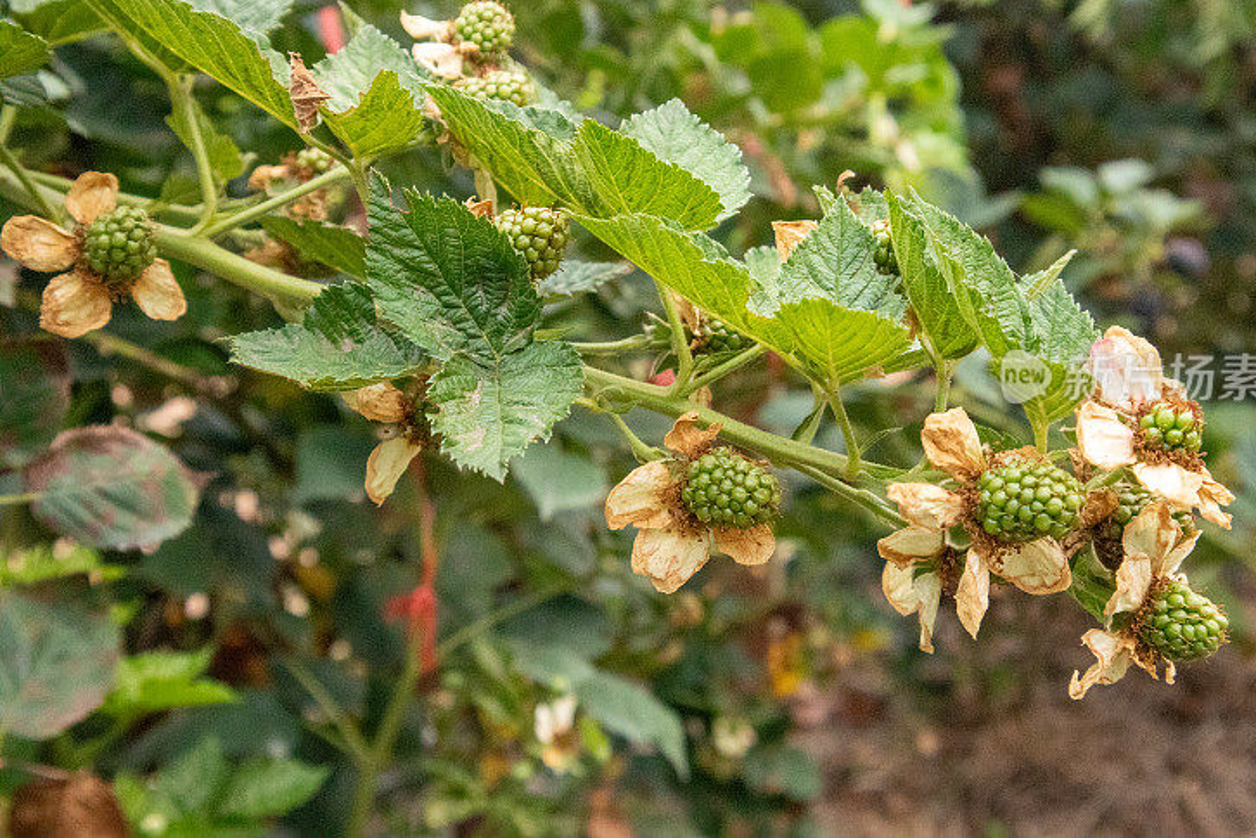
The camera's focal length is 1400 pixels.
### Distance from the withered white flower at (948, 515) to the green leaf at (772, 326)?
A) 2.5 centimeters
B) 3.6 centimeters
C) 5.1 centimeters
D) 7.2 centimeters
B

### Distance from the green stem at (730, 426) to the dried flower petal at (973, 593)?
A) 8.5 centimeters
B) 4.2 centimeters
B

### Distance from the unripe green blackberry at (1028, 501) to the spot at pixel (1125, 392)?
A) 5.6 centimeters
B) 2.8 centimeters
B

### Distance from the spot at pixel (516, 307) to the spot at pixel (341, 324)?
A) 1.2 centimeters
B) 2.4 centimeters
B

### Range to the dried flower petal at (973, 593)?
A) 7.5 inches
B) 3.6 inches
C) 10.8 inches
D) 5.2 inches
A

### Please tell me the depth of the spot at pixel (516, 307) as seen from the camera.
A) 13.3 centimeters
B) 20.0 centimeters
B

